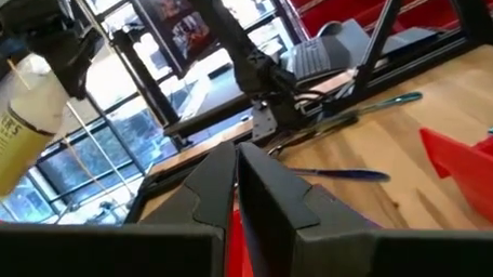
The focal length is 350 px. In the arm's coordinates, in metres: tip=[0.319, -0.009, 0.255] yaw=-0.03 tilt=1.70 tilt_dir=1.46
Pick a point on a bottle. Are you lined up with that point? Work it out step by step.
Bottle: pixel (17, 132)
Where the gripper would land if lowered vertically: below the picture
Offset right in the picture ≈ -0.247 m
Offset up in the picture ≈ 0.303 m
Picture right, in the arm's axes = (cos(yaw), sin(yaw)) = (cos(-0.03), sin(-0.03)) = (1.000, -0.030)
Picture up, in the arm's axes = (-sin(yaw), cos(yaw)) = (0.030, 1.000)
Move = offset right × picture right + offset up × picture up = -0.247 × (1.000, -0.030) + 0.303 × (0.030, 1.000) = (-0.238, 0.310) m
Target = tip + move = (0.319, -0.009) + (-0.238, 0.310) = (0.081, 0.301) m
Length of the move = √((-0.238)² + 0.310²) = 0.391 m
Lined up (within 0.02 m)? 0.391 ≥ 0.02, so no
